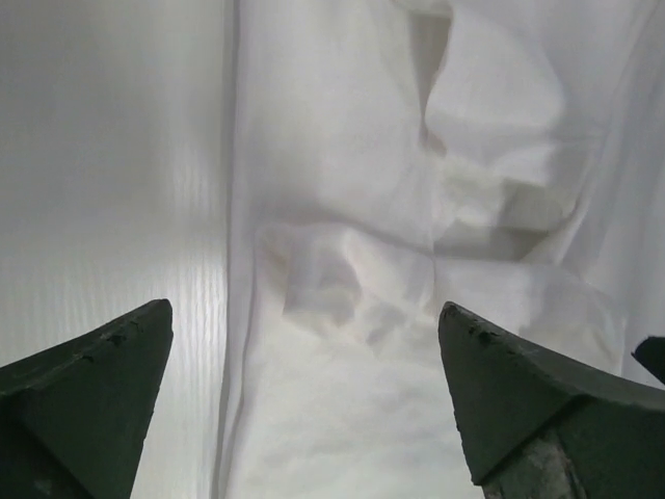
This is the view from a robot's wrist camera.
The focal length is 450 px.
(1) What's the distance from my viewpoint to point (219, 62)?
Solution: around 182 mm
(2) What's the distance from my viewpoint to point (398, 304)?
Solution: around 252 mm
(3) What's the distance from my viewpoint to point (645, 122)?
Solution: around 295 mm
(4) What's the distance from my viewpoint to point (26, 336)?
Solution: around 178 mm
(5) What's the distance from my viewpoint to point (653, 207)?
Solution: around 320 mm
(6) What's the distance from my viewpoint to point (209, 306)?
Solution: around 207 mm
